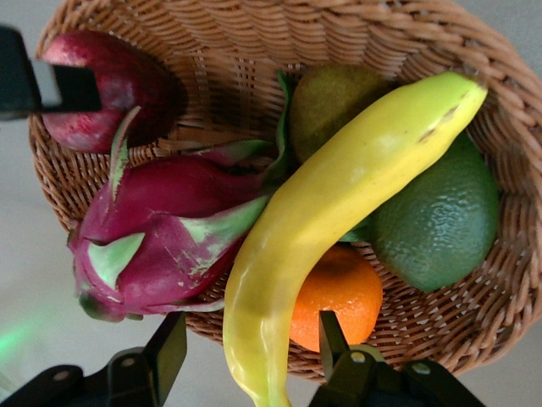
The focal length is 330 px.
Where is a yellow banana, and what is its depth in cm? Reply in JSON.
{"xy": [339, 203], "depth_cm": 15.1}
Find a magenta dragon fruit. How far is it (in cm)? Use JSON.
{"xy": [162, 220], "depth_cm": 18.5}
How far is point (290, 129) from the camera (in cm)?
19.2
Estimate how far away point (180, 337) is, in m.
0.15
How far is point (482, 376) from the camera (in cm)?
25.0
